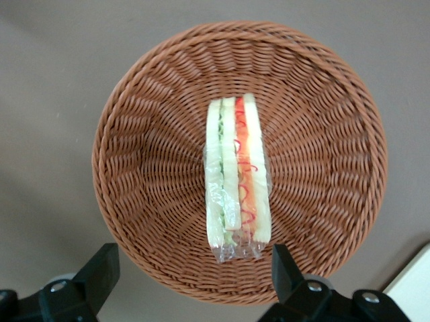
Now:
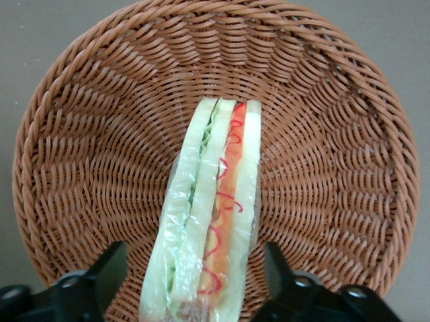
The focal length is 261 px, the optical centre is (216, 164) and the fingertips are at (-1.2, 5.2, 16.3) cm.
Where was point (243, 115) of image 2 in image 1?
[243, 106]
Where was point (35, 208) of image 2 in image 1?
[114, 209]
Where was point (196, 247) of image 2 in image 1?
[233, 197]
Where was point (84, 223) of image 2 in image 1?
[147, 214]
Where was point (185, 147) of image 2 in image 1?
[208, 138]
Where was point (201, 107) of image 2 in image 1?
[211, 108]
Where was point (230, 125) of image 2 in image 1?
[235, 115]
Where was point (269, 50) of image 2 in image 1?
[250, 55]
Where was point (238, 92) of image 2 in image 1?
[235, 89]
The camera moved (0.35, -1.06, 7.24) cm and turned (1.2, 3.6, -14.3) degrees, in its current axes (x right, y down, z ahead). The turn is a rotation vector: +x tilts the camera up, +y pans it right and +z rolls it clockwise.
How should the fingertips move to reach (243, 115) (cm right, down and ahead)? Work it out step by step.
Match in image 1: (243, 106)
Lens distortion: small
Corrected for the turn = (243, 106) rotated by (-1.2, -3.6, 14.3) degrees = (239, 118)
Disparity in x = 239 - 243 = -4 px, too small to triangulate
Estimated depth ≈ 18.1 cm
Right of the camera = (x - centre x) × depth / focal length = (243 - 216) × 18.1 / 261 = 1.9 cm
Down from the camera = (y - centre y) × depth / focal length = (115 - 164) × 18.1 / 261 = -3.4 cm
From the fingertips = (right, down, depth) - fingertips = (1.9, -3.4, 18.1) - (-1.2, 5.2, 16.3) = (3.1, -8.6, 1.8) cm
Between the fingers? no
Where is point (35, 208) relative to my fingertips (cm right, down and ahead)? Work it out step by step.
Match in image 1: (114, 209)
Lens distortion: small
Corrected for the turn = (114, 209) rotated by (-1.2, -3.6, 14.3) degrees = (85, 186)
Disparity in x = 85 - 35 = 50 px
Pixels from centre = 85 - 216 = -131 px
Depth = (focal length × move right - pixels from centre × move ahead) / disparity = (261 × 0.35 - (-131) × 7.24) / 50 = (91.35 - (-948.44)) / 50 = 1039.79 / 50 = 20.8 cm
Right of the camera ≈ -14.6 cm
Down from the camera ≈ 3.6 cm
From the fingertips = (right, down, depth) - fingertips = (-14.6, 3.6, 20.8) - (-1.2, 5.2, 16.3) = (-13.4, -1.6, 4.5) cm
Between the fingers? no
